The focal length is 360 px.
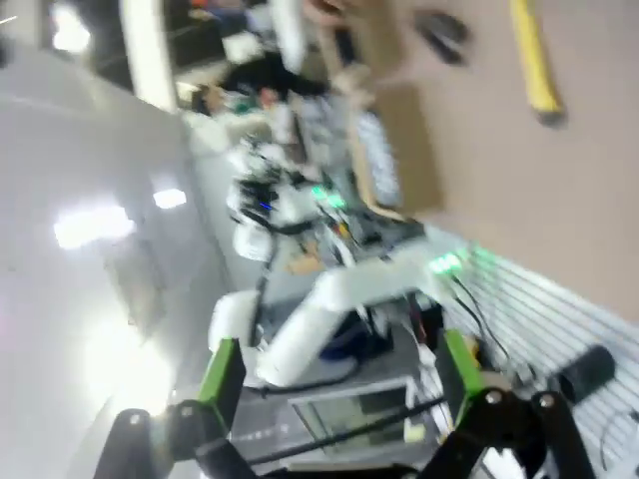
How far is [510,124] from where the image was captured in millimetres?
366

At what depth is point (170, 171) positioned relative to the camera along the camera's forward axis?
472.6cm

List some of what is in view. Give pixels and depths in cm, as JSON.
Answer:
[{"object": "knife", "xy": [534, 60], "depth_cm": 27.6}]

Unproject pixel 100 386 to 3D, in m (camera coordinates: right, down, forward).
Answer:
(-1.432, 0.910, 1.923)

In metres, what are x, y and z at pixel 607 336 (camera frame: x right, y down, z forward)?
(0.448, 0.139, 0.420)

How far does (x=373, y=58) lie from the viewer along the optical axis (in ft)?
1.833

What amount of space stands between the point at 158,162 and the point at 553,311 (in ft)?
15.384

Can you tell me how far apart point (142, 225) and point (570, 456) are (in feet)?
12.515

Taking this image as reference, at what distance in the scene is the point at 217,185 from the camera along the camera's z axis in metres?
6.020

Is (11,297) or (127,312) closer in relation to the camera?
(11,297)

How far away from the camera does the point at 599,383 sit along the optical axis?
1.326 feet

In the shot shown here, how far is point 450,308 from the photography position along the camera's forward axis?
3.544 feet

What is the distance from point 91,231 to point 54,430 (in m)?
1.527

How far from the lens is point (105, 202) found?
8.825 feet

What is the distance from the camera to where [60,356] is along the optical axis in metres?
1.656

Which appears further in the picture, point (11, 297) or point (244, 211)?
point (11, 297)

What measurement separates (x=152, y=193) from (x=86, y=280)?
1.960m

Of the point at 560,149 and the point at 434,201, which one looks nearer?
the point at 560,149
